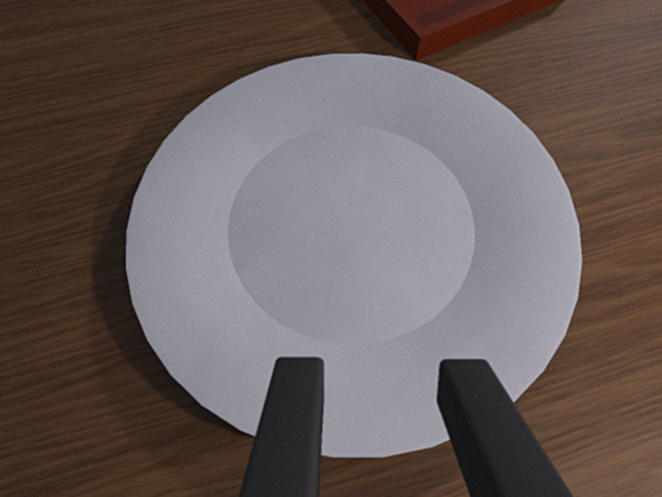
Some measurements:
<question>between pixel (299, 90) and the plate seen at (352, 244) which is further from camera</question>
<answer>pixel (299, 90)</answer>
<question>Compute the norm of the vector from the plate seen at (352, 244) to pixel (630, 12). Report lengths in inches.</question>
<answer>12.4 in</answer>
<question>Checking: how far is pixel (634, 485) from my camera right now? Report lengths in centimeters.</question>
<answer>21.0 cm</answer>
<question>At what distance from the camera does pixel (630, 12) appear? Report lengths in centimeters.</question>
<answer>35.6 cm</answer>
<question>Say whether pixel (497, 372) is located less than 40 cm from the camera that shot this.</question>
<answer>yes</answer>
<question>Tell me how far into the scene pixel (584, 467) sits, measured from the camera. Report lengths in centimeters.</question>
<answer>21.4 cm</answer>
